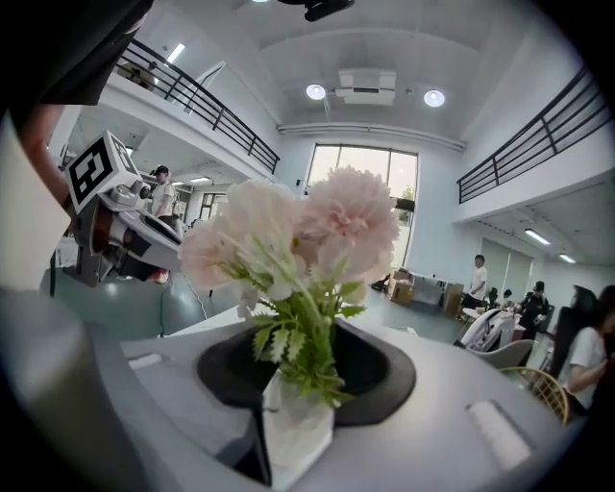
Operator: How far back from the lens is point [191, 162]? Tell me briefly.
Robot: Approximately 11.2 feet.
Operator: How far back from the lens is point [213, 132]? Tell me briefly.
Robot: Roughly 8.0 feet from the viewpoint.
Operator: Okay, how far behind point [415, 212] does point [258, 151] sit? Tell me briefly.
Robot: Looks like 2.2 feet.
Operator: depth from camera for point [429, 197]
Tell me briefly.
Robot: Close to 11.0 feet.
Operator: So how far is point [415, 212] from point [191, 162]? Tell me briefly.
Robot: Best guess: 22.6 feet.
